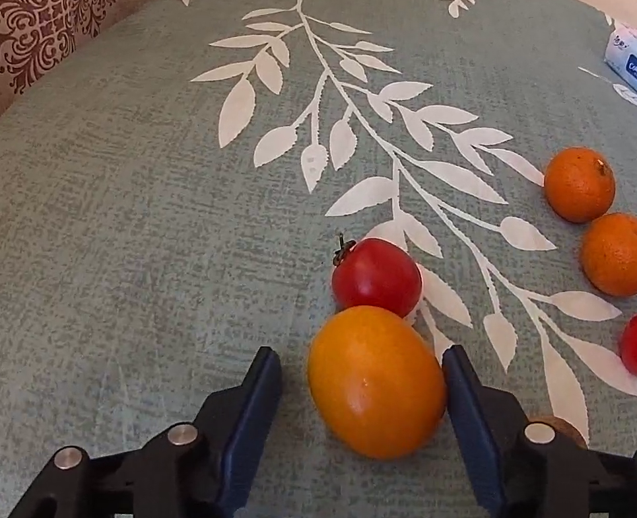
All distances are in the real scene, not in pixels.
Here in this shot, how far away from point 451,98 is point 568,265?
12.9cm

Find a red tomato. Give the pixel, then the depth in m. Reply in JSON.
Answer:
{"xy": [377, 276], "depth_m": 0.125}

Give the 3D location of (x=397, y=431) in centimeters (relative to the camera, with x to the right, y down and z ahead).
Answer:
(1.9, 4.4, 9.5)

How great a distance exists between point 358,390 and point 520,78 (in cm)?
27.2

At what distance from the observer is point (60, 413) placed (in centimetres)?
10.3

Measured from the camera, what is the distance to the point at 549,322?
142mm

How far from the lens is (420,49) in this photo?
0.262 metres

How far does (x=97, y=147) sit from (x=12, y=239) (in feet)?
0.199

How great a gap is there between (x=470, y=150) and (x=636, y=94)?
26.4cm

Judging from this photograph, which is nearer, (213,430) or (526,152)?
(213,430)

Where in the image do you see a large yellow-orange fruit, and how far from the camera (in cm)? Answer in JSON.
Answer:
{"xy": [373, 384], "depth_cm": 9.6}

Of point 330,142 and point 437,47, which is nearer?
point 330,142

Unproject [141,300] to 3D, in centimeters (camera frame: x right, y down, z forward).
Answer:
(-6.3, 1.5, 13.4)

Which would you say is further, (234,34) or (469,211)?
(234,34)

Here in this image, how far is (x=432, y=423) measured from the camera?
9.9 cm

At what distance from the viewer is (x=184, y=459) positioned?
7.2cm

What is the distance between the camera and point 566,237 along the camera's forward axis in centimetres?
17.1

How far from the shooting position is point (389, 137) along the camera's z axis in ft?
0.658

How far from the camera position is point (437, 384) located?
3.96 inches
